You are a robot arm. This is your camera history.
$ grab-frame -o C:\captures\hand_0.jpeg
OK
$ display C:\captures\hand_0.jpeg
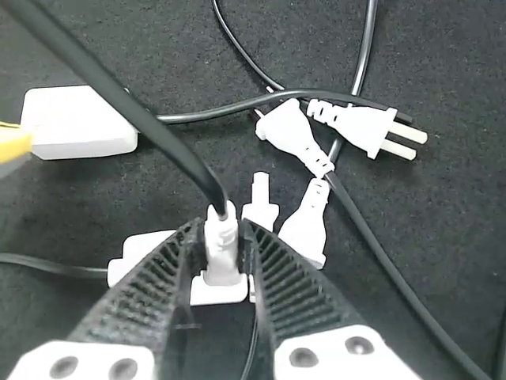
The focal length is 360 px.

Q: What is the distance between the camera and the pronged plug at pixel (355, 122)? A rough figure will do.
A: 16 centimeters or so.
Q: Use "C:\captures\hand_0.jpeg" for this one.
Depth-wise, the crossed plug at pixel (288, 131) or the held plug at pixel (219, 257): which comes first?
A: The held plug is the nearer one.
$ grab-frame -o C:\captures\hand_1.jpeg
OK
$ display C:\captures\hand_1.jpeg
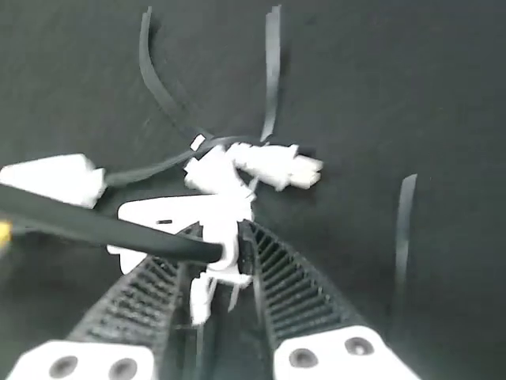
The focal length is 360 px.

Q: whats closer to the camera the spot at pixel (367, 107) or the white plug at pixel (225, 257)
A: Looks like the white plug at pixel (225, 257).
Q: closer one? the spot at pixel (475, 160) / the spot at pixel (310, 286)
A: Should be the spot at pixel (310, 286).
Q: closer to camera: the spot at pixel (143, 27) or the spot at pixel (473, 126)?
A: The spot at pixel (473, 126), it seems.
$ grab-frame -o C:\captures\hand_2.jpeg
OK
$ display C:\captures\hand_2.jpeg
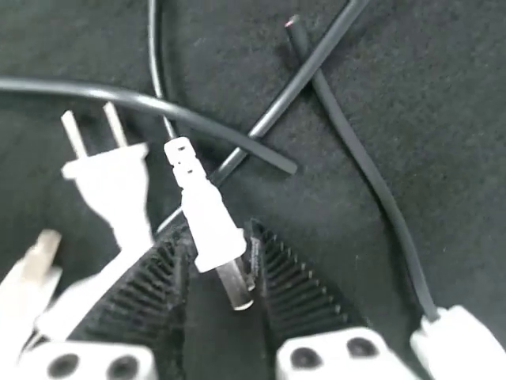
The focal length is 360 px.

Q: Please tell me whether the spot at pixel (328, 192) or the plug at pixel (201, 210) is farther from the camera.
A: That's the spot at pixel (328, 192).
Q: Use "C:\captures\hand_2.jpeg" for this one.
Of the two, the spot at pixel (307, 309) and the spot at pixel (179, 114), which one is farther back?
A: I'd go with the spot at pixel (179, 114).
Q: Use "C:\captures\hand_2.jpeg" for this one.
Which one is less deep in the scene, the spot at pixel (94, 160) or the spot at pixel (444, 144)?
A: It looks like the spot at pixel (94, 160) is nearer.
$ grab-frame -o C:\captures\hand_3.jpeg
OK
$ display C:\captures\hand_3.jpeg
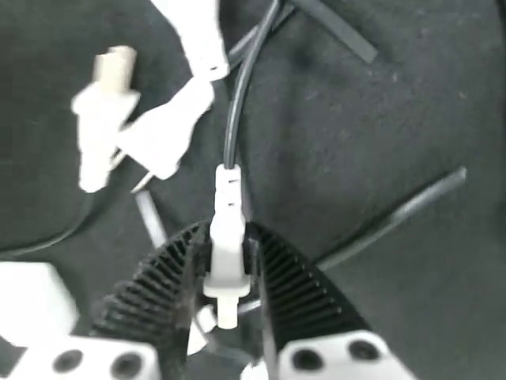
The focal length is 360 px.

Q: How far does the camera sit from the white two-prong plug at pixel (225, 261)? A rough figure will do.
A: It's 12 centimeters away.
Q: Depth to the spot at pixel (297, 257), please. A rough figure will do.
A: Approximately 11 centimeters.
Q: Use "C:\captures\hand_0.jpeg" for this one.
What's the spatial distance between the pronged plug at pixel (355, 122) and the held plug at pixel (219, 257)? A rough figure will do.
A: About 9 centimeters.
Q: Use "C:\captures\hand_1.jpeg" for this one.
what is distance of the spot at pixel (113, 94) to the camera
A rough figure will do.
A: I'd estimate 25 centimeters.
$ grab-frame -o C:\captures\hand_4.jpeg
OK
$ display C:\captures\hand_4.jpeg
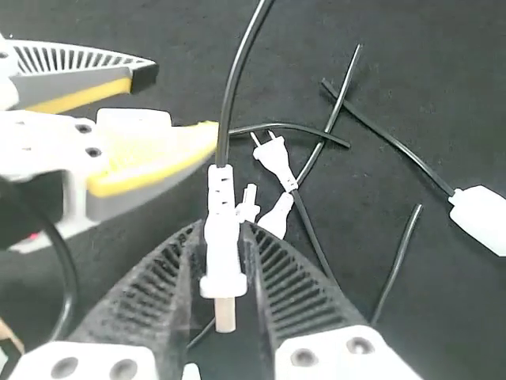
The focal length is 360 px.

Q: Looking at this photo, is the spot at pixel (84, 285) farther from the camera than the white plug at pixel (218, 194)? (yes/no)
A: Yes.
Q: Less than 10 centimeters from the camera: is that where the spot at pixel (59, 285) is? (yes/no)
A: No.
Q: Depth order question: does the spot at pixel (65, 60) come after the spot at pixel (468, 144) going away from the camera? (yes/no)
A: No.
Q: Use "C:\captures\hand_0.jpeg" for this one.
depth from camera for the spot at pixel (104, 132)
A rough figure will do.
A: The depth is 16 centimeters.
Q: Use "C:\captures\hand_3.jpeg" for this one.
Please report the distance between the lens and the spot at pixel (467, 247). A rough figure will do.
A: 16 centimeters from the camera.
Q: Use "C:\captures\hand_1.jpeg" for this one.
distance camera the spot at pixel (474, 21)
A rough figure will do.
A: Estimated at 25 centimeters.
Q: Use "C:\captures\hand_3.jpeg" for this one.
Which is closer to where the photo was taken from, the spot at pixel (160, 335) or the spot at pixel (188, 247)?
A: Looks like the spot at pixel (160, 335).
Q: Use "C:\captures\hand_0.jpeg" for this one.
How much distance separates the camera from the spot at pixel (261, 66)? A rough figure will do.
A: Looks like 19 centimeters.
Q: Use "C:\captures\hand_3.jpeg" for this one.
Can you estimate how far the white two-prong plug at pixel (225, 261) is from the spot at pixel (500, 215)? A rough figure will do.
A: Looks like 12 centimeters.
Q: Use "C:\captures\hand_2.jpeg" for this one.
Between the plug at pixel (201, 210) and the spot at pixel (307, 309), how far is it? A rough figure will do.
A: My estimate is 4 centimeters.
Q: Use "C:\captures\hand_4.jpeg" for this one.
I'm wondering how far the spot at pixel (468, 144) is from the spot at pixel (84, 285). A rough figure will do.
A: Roughly 30 centimeters.
